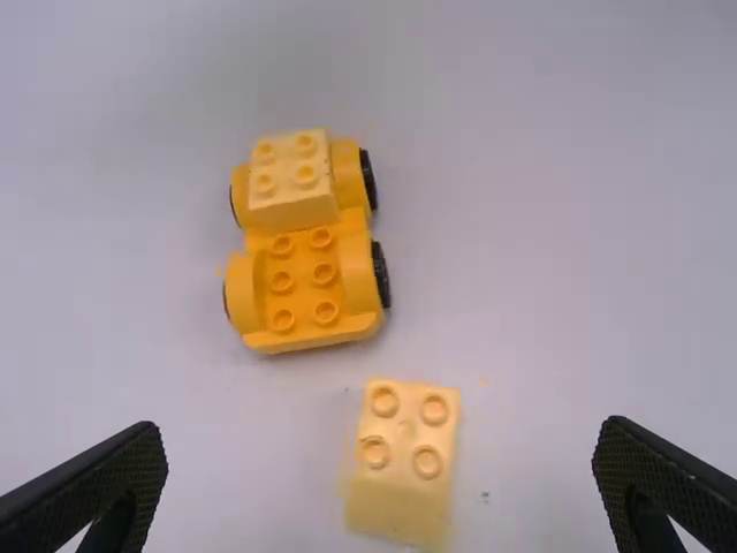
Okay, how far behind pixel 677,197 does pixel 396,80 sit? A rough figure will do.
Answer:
6 cm
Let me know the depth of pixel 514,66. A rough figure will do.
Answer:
23 cm
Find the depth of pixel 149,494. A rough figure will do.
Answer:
9 cm
